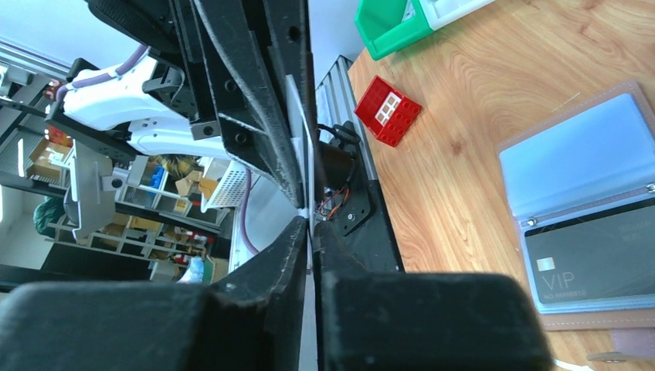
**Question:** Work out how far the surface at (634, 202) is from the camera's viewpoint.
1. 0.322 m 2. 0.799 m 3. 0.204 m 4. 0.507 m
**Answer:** 3. 0.204 m

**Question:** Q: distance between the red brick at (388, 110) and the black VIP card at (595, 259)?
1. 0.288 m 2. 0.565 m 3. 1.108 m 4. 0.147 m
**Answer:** 1. 0.288 m

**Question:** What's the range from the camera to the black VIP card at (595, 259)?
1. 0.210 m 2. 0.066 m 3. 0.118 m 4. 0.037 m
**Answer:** 1. 0.210 m

